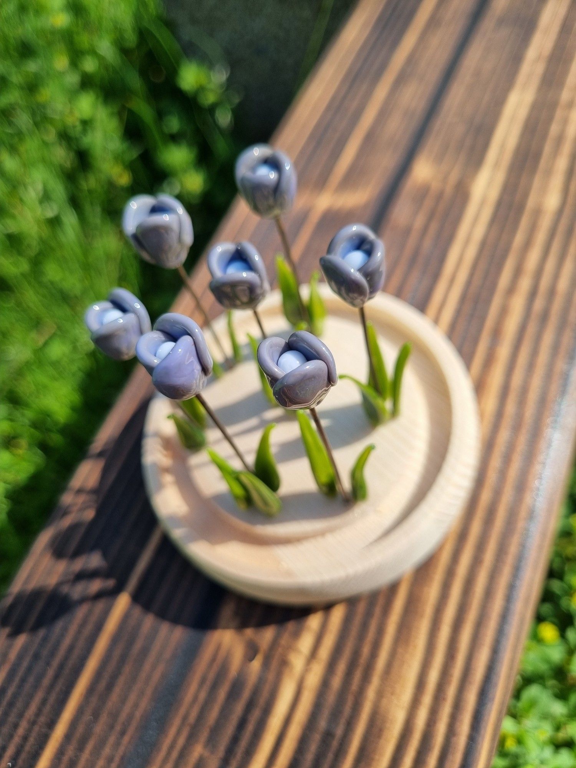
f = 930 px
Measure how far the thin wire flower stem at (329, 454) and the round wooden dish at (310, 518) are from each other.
It comes to 2.9 cm.
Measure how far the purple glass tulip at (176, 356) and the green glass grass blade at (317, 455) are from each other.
It comes to 6.0 cm.
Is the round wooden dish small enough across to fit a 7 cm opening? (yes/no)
No
